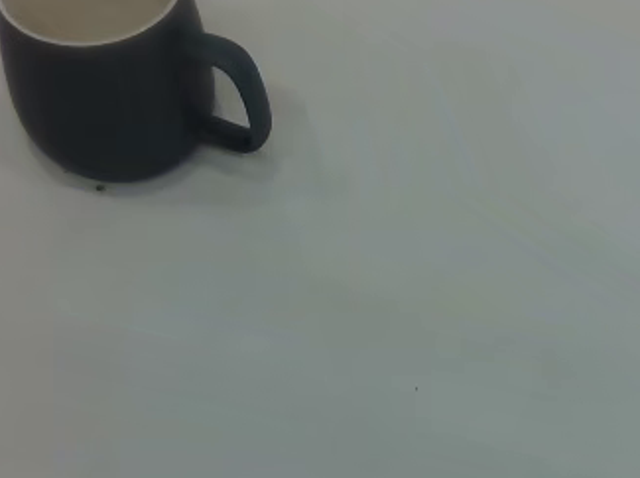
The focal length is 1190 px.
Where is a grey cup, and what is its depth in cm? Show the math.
Position in the image: (107, 75)
Opposite edges: (5, 82), (201, 28)
Size in the image = sqrt((201 - 5)^2 + (82 - 28)^2) = 203 px
Real size ≈ 9.2 cm
Depth = focal length * real size / size in the image = 1190 * 9.2 / 203 = 53.9 cm
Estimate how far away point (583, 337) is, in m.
0.544
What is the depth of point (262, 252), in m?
0.560
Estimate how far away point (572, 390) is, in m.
0.530
